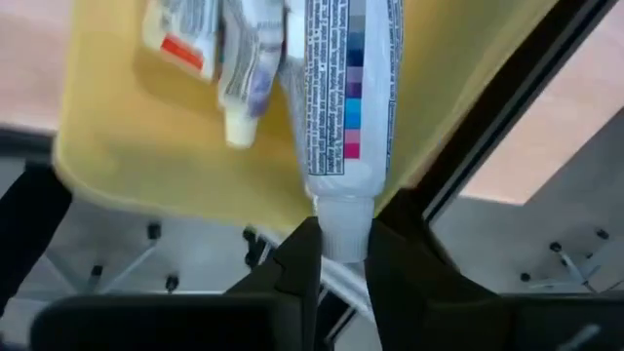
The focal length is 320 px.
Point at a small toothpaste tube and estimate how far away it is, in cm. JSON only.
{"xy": [252, 16], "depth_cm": 8.3}
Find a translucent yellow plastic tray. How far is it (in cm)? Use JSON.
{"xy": [143, 157], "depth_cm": 11.9}
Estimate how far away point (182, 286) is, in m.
1.65
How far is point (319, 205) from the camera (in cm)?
8.9
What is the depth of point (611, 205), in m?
1.91
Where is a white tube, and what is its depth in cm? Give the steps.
Position in the image: (354, 28)
Edges: (306, 131), (393, 131)
Size in pixels = 393 - 306 = 87 px
Actual size ≈ 2.2 cm
Distance from the camera = focal length * actual size / size in pixels = 320 * 2.2 / 87 = 8.1 cm
